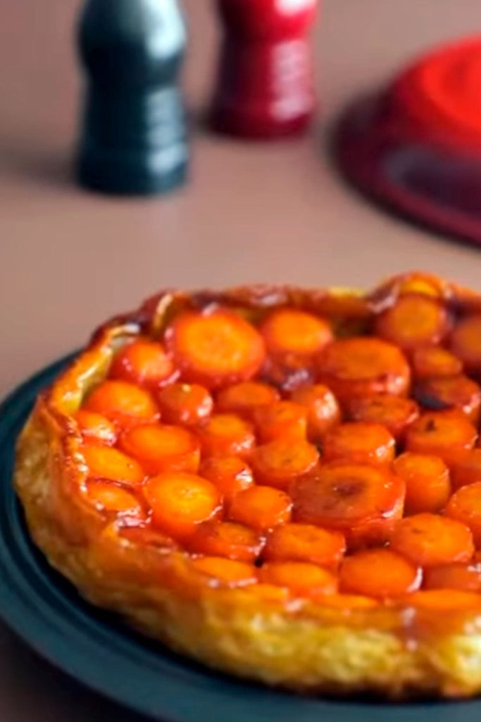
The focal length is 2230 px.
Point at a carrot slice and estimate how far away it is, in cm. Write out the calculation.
Position in the image: (351, 500)
Endpoints: (291, 493), (402, 508)
Size in the image = √((402 − 291)² + (508 − 493)²) = 112 px
True size ≈ 4.1 cm
Depth = focal length × true size ÷ size in the image = 2230 × 4.1 ÷ 112 = 81.6 cm
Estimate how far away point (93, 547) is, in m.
0.778
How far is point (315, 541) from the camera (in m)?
0.794
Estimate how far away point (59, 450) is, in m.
0.822
